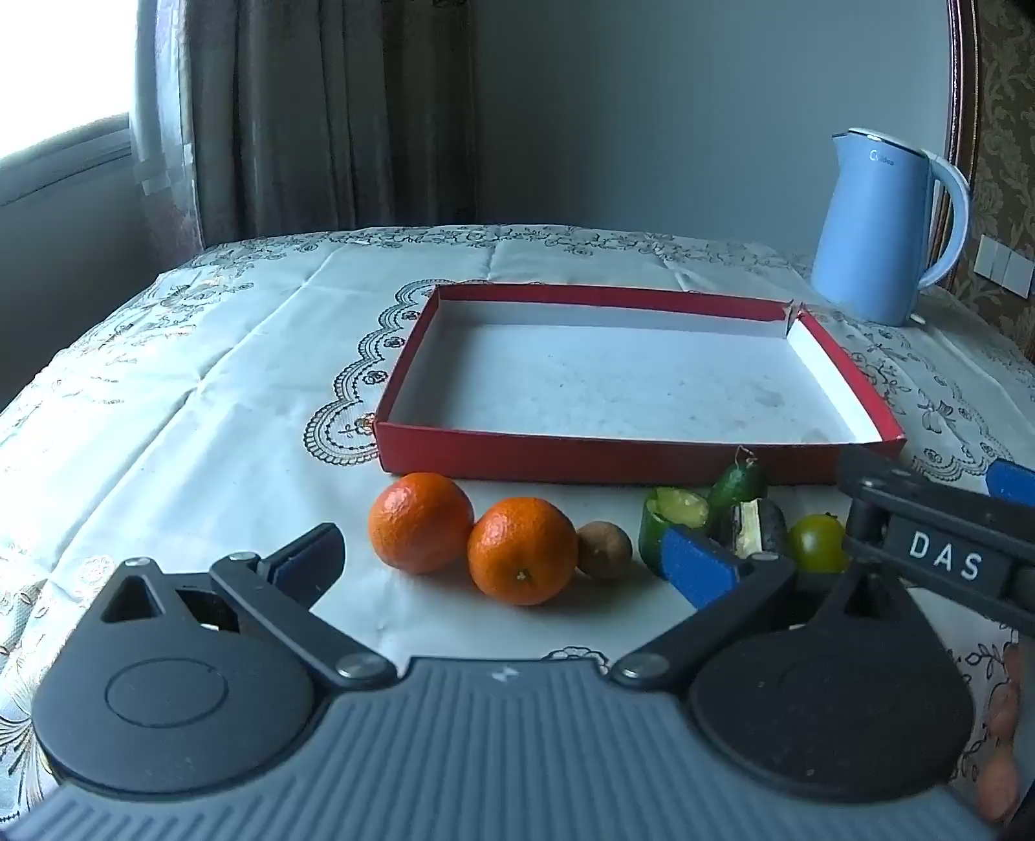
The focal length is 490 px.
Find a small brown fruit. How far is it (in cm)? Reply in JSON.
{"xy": [604, 550], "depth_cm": 18.7}
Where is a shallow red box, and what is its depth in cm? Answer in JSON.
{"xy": [634, 456], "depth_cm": 22.6}
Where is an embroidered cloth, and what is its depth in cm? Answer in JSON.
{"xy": [194, 401], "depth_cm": 30.3}
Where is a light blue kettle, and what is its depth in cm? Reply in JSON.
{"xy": [886, 226], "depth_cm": 39.8}
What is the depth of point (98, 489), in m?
0.224
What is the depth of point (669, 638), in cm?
6.7
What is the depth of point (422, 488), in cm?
18.5
